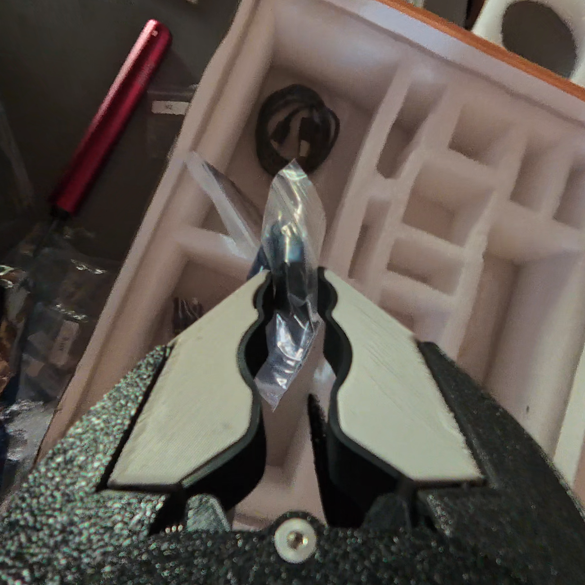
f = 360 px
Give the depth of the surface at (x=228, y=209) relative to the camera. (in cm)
21
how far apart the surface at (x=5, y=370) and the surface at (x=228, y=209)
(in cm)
18
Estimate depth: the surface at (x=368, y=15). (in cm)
24
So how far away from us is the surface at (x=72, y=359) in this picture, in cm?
25
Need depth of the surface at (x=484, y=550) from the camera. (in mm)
51
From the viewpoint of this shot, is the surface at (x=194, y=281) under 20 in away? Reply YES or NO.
YES
